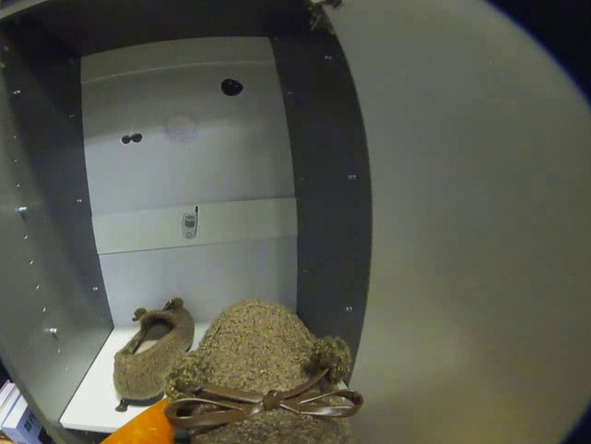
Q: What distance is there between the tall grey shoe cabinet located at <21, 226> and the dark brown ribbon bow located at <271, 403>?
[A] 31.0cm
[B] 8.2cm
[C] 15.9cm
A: A
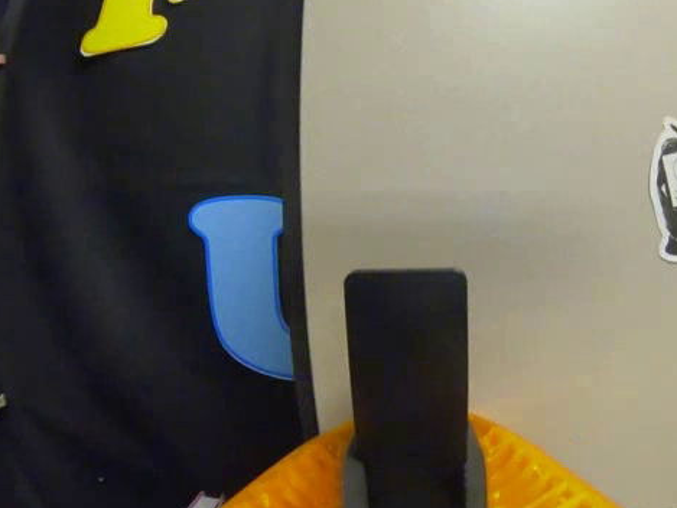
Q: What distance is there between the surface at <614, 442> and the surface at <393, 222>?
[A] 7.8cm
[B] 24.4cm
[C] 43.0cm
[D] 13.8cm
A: D
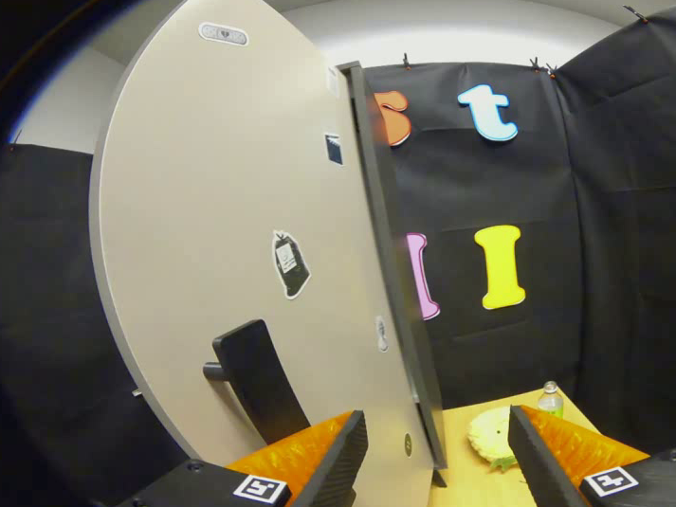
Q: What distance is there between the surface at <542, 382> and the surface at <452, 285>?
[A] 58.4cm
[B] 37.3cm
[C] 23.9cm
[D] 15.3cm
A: A
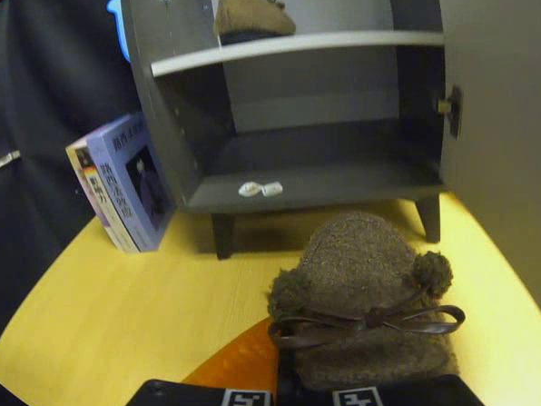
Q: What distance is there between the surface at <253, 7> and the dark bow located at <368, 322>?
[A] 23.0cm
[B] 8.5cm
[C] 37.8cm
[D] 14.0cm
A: C
